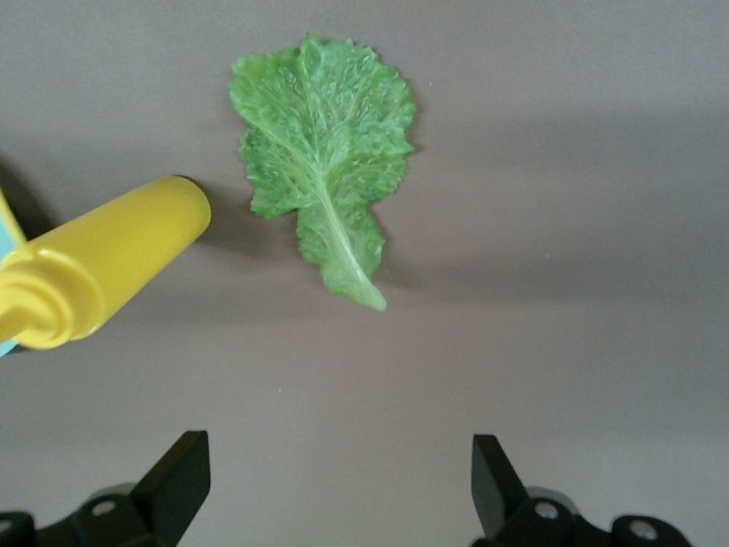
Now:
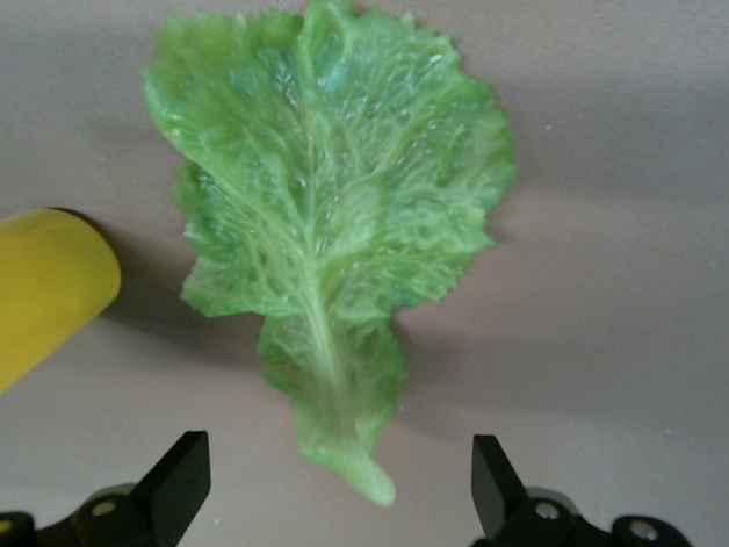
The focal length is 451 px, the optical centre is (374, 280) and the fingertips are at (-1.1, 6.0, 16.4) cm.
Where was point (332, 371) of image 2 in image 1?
[340, 232]
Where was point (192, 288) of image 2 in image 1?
[255, 204]
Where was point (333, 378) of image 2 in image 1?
[341, 235]
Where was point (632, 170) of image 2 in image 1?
[477, 97]
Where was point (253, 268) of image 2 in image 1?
[288, 187]
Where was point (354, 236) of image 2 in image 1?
[340, 152]
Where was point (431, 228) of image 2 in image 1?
[378, 142]
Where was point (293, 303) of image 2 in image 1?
[313, 198]
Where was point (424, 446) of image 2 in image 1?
[404, 297]
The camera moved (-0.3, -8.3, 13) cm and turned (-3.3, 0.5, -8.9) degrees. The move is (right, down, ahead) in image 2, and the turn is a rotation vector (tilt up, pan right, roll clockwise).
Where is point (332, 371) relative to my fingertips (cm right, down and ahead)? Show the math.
Same point in image 1: (340, 232)
Lens distortion: small
Corrected for the turn = (340, 232) rotated by (3.3, -0.5, 8.9) degrees = (346, 201)
Disparity in y = 201 - 371 = -170 px
Pixels from centre = 201 - 280 = -79 px
Depth = (focal length * move down - pixels from centre * move ahead) / disparity = (451 * (-8.3) - (-79) * 13) / (-170) = (-3743.3 - (-1027)) / (-170) = -2716.3 / (-170) = 16.0 cm
Right of the camera = (x - centre x) * depth / focal length = (332 - 374) * 16.0 / 451 = -1.5 cm
Down from the camera = (y - centre y) * depth / focal length = (371 - 280) * 16.0 / 451 = 3.2 cm
Offset = (right, down, depth) - fingertips = (-1.5, 3.2, 16.0) - (-1.1, 6.0, 16.4) = (-0.4, -2.8, -0.4) cm
Between the fingers? no
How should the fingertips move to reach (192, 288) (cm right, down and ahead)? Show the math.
Same point in image 1: (255, 204)
Lens distortion: small
Corrected for the turn = (255, 204) rotated by (3.3, -0.5, 8.9) degrees = (265, 159)
Disparity in y = 159 - 288 = -129 px
Pixels from centre = 159 - 280 = -121 px
Depth = (focal length * move down - pixels from centre * move ahead) / disparity = (451 * (-8.3) - (-121) * 13) / (-129) = (-3743.3 - (-1573)) / (-129) = -2170.3 / (-129) = 16.8 cm
Right of the camera = (x - centre x) * depth / focal length = (192 - 374) * 16.8 / 451 = -6.8 cm
Down from the camera = (y - centre y) * depth / focal length = (288 - 280) * 16.8 / 451 = 0.3 cm
Offset = (right, down, depth) - fingertips = (-6.8, 0.3, 16.8) - (-1.1, 6.0, 16.4) = (-5.7, -5.7, 0.4) cm
Between the fingers? no
